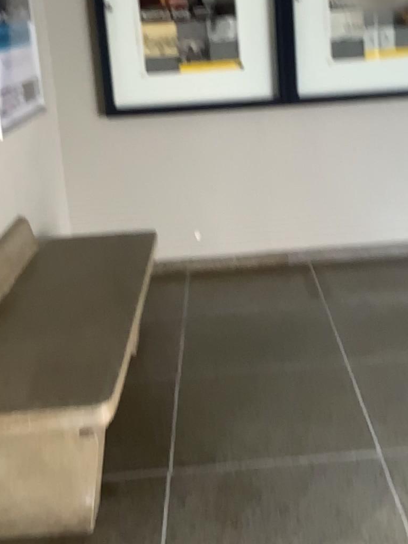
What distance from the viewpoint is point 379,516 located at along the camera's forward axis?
248 cm

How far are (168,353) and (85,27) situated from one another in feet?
5.89

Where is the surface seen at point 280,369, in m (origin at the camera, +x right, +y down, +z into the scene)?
(0.31, 0.39, 3.45)

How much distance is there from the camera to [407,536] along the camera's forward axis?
7.81 feet

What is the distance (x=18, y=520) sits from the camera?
2.53m

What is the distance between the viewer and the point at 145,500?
2.66 meters

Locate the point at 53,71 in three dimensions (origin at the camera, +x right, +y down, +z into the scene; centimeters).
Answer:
(-78, -104, 443)

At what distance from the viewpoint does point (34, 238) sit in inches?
149

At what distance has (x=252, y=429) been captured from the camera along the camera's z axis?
3.02 m

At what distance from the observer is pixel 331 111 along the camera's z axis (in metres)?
4.49

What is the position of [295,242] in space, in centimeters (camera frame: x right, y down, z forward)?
(51, -16, 470)

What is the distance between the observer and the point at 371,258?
4686mm

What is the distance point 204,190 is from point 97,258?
4.01ft

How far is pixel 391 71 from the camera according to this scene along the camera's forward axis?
4.40 m
